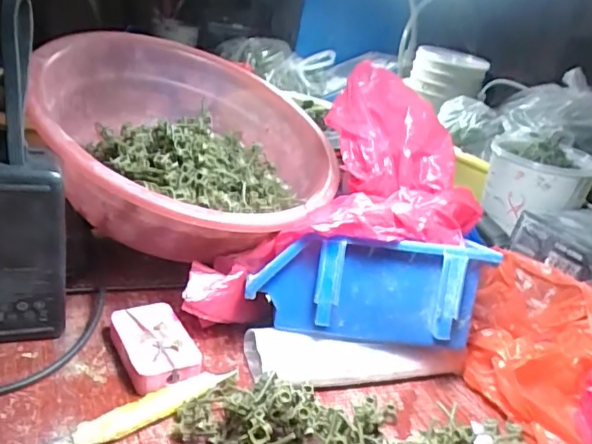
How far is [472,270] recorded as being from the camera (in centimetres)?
38.5

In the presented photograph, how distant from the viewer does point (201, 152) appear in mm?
408

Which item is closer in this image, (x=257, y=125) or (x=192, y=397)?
(x=192, y=397)

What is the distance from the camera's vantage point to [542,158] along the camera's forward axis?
0.60 meters

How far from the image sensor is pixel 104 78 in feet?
1.54

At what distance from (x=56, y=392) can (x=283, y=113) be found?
356 millimetres

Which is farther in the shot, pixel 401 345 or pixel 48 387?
pixel 401 345

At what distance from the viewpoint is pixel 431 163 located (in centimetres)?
44.2

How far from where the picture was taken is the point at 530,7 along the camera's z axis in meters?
1.29

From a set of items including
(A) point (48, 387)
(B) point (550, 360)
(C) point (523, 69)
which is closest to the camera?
(A) point (48, 387)

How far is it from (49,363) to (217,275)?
0.425 ft

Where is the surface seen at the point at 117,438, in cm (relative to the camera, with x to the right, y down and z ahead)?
(-10.6, 12.9, 31.3)

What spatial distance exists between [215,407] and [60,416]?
95mm

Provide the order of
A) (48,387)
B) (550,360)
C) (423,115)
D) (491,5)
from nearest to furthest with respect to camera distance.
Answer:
(48,387) → (550,360) → (423,115) → (491,5)

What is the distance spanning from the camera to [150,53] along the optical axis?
1.632ft

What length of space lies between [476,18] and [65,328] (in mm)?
1158

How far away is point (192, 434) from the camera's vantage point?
0.33 meters

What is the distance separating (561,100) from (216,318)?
67.7cm

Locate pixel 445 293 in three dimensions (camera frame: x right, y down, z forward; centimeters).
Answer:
(10.7, 5.2, 38.2)

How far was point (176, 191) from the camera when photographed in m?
0.37

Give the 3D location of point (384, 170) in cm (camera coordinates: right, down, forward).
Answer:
(7.3, -4.3, 44.0)

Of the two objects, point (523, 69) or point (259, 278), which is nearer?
point (259, 278)

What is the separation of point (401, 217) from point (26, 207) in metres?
0.24
